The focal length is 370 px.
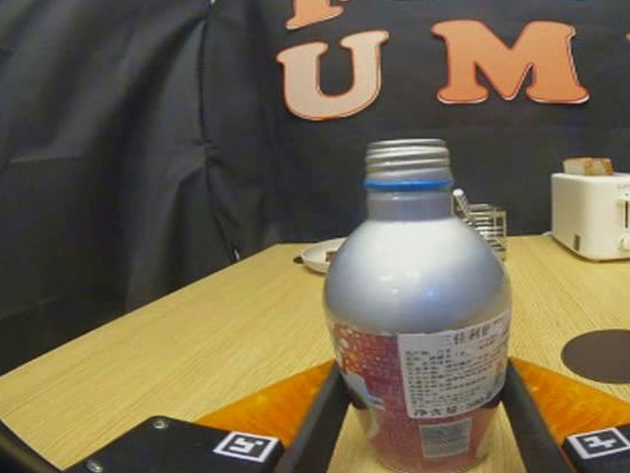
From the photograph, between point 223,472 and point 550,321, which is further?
point 550,321

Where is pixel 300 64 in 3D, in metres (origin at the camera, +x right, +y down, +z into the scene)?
(-0.076, -0.595, 1.033)

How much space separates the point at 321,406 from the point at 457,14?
1079mm

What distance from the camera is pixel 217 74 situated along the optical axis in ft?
3.81

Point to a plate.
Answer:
(320, 253)

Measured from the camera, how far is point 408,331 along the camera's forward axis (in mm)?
102

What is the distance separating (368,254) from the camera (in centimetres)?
11.3

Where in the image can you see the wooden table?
(221,334)

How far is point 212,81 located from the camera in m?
1.17

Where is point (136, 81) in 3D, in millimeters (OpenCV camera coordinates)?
(-618, -551, 1013)

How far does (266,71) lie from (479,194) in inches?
31.30

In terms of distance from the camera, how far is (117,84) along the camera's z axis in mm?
959

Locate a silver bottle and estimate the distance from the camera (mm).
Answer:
(418, 290), 101 mm

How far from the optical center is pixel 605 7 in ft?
1.93

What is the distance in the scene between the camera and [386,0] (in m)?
0.87

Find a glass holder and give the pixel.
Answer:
(484, 225)

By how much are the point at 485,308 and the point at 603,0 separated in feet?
3.78

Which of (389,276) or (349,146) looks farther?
(349,146)

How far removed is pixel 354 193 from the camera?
105.0 cm

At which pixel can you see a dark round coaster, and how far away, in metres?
(619, 356), 0.213 metres

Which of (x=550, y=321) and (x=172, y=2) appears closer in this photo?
(x=550, y=321)

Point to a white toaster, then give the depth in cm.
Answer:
(602, 214), 44.0 cm

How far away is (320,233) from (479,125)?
580 millimetres
